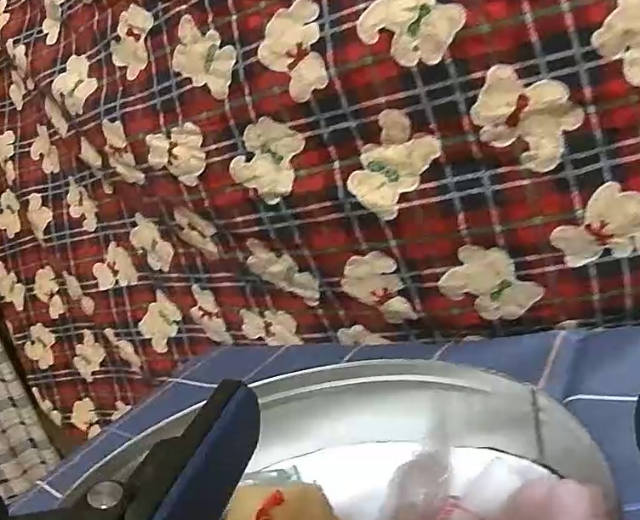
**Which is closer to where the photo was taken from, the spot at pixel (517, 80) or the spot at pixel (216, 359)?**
The spot at pixel (517, 80).

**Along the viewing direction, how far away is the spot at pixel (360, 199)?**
396 mm.

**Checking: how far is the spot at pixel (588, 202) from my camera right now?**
315 mm.

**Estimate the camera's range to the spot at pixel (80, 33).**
501 mm.

